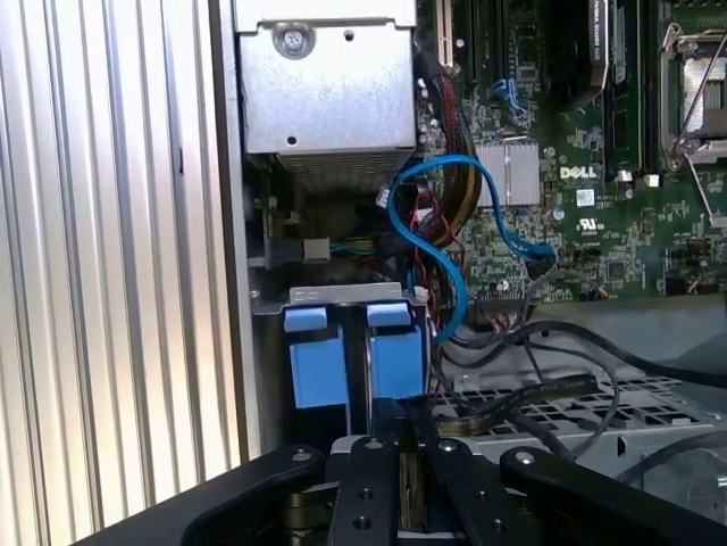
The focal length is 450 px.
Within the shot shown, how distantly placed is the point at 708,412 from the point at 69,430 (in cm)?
42.7

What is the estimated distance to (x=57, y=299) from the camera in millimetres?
321

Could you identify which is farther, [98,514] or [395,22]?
[98,514]

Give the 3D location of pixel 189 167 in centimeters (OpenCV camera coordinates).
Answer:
(-12.6, -8.1, 32.6)

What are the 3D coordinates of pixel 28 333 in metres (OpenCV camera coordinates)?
(-0.241, 0.040, 0.321)

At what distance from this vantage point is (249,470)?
9.8 centimetres

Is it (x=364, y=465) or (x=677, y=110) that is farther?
(x=677, y=110)

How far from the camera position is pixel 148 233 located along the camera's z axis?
1.067 feet

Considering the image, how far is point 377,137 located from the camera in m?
0.165

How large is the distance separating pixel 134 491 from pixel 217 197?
0.228 metres

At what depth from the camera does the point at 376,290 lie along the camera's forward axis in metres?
0.179

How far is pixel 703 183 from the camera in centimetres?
32.4

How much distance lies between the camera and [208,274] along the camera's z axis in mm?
331

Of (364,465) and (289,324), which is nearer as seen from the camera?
(364,465)

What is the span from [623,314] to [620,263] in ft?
0.141

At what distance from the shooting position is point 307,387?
178 mm

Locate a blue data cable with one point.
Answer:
(457, 281)

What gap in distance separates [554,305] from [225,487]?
11.64 inches
